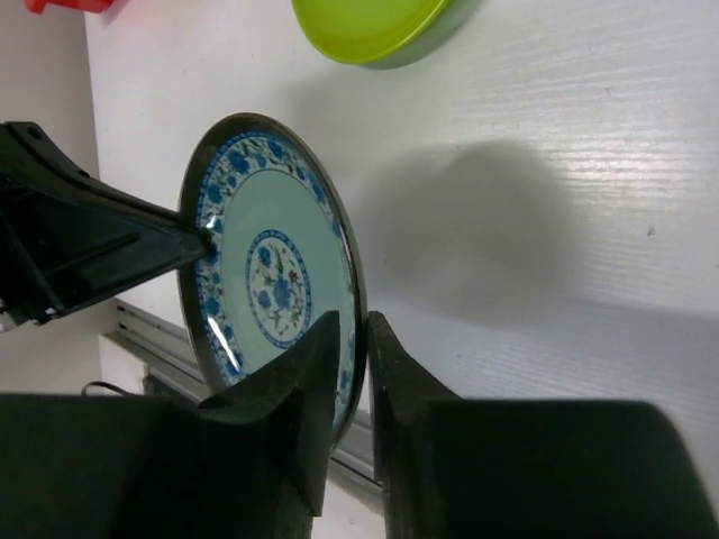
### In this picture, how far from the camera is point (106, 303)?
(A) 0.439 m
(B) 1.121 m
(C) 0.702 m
C

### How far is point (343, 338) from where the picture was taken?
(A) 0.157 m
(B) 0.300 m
A

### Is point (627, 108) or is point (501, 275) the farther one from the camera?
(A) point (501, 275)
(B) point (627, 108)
A

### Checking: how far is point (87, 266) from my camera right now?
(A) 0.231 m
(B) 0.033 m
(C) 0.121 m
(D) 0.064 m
A

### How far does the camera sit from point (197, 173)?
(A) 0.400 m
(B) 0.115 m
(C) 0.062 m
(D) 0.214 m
D

